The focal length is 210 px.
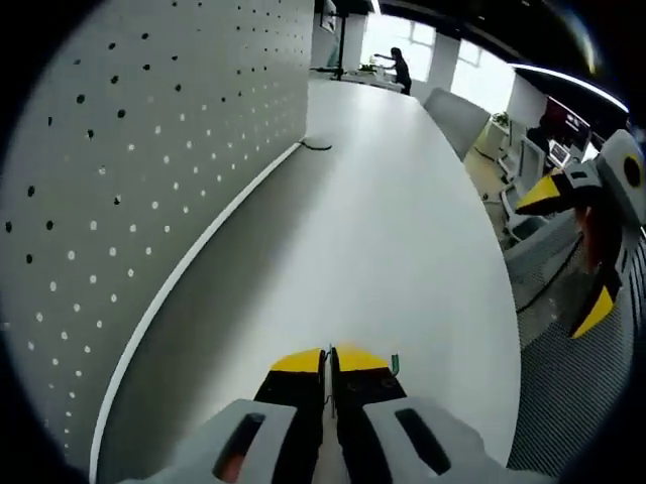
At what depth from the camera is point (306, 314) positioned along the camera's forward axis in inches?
6.51

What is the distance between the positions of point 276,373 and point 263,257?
0.435ft

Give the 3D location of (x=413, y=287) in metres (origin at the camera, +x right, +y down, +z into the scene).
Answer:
(0.084, 0.037, 0.188)

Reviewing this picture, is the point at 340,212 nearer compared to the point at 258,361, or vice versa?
the point at 258,361

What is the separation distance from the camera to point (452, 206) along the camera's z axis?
0.286 m

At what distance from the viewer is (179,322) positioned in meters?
0.144

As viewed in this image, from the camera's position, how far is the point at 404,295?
0.598ft

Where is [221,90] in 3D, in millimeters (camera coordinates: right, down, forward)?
(-95, -145, 139)

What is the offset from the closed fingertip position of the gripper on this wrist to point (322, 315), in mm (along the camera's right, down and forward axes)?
(1, 3, 42)

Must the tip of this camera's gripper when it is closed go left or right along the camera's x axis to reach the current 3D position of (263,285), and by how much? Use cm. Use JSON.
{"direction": "left", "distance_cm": 5.0}

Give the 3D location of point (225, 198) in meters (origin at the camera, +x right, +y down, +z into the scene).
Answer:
(-0.110, -0.056, 0.215)

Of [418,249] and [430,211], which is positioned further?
[430,211]

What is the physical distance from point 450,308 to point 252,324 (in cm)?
18.0

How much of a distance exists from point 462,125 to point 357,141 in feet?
2.820

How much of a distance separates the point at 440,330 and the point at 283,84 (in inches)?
13.62

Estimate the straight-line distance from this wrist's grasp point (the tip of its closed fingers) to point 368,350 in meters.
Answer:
0.052

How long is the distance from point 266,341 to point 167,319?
9.6cm

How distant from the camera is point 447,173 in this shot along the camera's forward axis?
0.359m

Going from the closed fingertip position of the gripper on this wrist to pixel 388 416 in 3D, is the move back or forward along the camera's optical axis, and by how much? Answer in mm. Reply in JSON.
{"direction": "back", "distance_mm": 77}

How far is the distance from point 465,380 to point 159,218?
0.953 ft

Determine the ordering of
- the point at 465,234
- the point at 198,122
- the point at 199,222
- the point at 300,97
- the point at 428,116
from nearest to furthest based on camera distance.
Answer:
the point at 198,122 → the point at 199,222 → the point at 465,234 → the point at 300,97 → the point at 428,116

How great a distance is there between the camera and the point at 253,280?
0.180m

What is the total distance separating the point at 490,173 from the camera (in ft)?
8.012

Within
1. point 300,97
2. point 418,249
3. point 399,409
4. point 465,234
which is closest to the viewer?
point 399,409

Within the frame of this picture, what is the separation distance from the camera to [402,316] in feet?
0.556

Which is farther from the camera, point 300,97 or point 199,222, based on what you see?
point 300,97

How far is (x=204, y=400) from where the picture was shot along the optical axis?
0.108 metres
